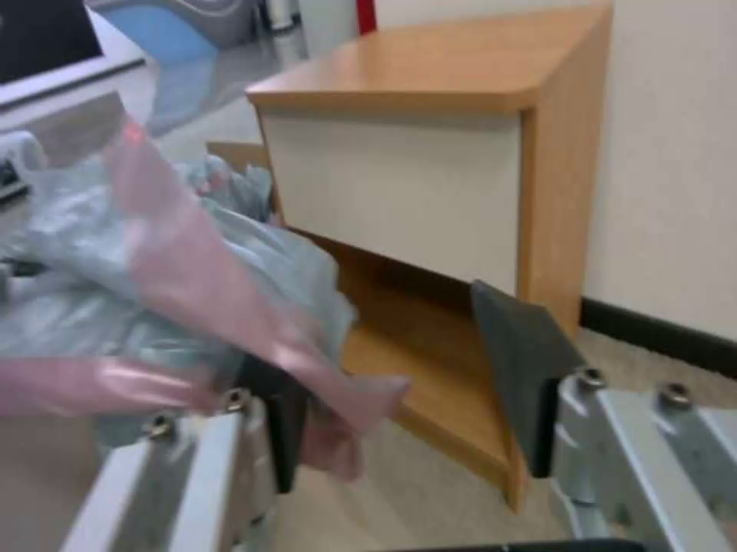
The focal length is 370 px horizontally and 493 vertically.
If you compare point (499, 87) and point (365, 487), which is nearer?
point (499, 87)

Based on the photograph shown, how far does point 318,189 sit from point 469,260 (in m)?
0.223

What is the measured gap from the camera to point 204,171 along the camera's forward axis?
1.001 meters

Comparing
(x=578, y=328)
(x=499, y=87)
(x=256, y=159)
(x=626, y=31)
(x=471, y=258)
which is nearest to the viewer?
(x=499, y=87)

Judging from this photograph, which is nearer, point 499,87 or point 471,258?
point 499,87

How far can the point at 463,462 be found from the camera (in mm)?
587

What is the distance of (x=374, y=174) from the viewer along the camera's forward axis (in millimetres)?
445

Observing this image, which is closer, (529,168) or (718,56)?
(529,168)

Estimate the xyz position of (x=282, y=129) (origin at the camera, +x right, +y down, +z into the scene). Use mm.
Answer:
(-118, -154, 513)

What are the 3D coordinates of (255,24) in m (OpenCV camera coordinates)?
(-1.652, -2.776, 5.419)

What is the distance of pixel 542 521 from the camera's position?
51.7cm

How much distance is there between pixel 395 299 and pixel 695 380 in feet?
1.716

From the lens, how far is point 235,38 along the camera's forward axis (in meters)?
5.349

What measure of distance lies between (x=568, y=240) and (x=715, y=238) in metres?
0.240

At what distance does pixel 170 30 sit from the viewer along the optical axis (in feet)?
16.917

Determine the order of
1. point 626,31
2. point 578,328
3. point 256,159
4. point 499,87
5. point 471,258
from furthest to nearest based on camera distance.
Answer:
1. point 256,159
2. point 578,328
3. point 626,31
4. point 471,258
5. point 499,87

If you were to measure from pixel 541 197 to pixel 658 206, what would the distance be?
348 mm

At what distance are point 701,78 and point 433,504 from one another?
569 mm

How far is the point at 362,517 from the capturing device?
56.3 cm

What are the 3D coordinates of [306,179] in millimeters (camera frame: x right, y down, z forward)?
(-87, -103, 525)

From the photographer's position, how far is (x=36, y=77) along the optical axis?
4.796m

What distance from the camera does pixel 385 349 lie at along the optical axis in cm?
68.9

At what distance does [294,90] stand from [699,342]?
70.8 centimetres
